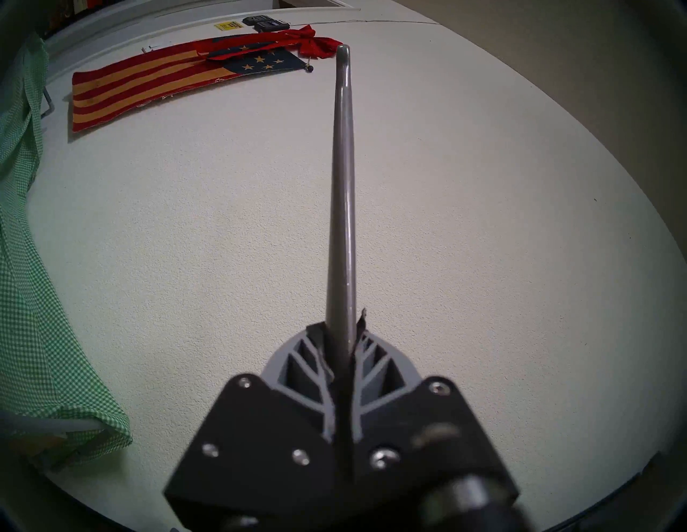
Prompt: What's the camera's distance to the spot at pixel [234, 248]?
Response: 45.4 cm

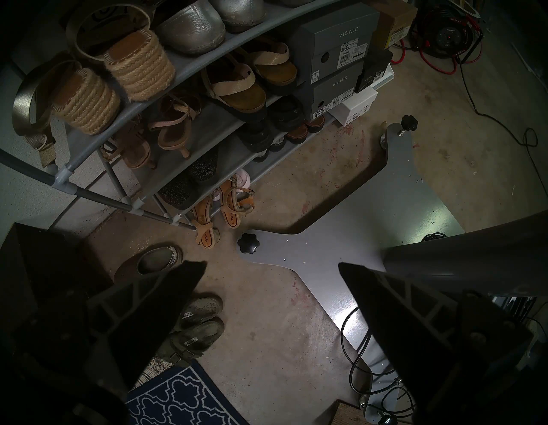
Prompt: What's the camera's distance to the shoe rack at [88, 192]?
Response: 27.9 cm

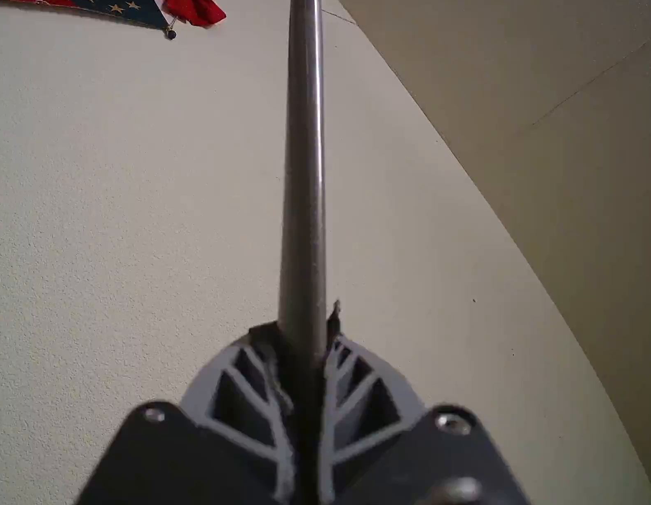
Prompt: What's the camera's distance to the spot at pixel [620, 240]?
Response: 161.4 cm

